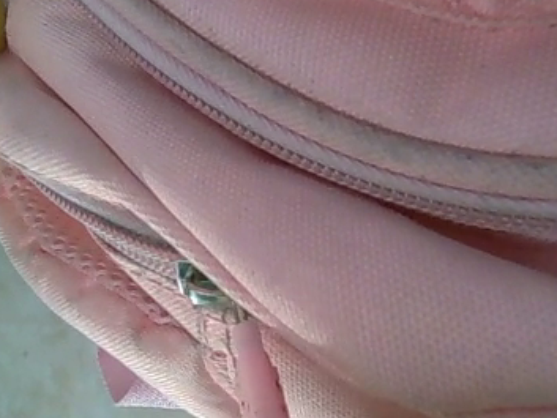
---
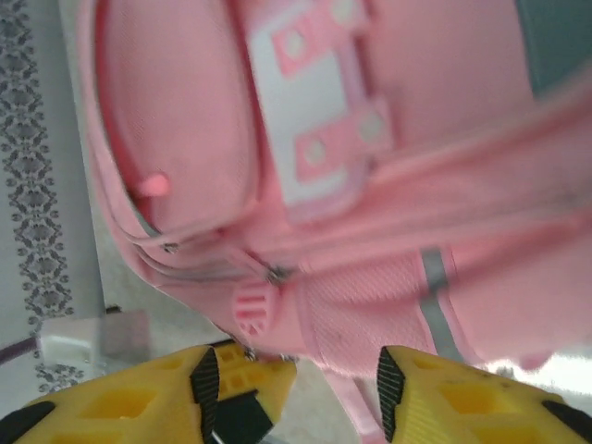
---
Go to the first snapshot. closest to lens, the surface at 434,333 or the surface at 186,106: The surface at 434,333
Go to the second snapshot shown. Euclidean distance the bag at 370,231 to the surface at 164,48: 7.4 inches
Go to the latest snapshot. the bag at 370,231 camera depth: 7.0 inches
